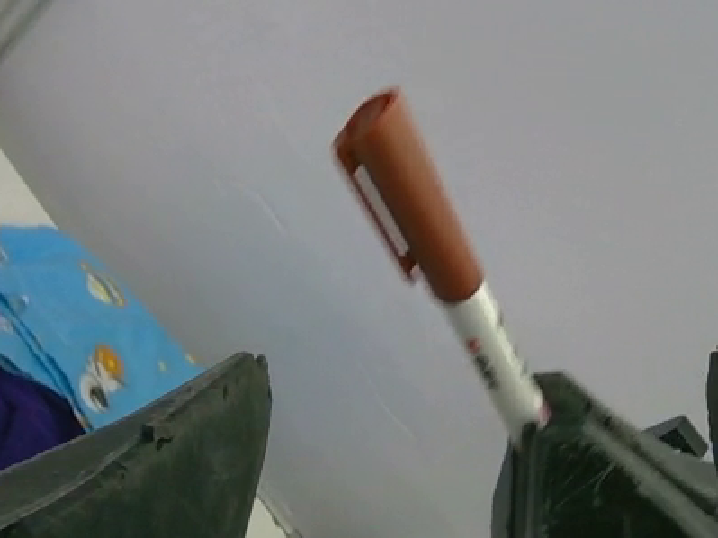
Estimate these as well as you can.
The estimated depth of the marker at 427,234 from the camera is 0.140m.
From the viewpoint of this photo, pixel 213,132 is 0.856m away.
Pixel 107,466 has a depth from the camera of 0.096m.
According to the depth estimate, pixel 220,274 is 0.870m from the camera.
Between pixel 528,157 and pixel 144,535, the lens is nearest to pixel 144,535.
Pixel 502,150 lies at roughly 0.725m from the camera.
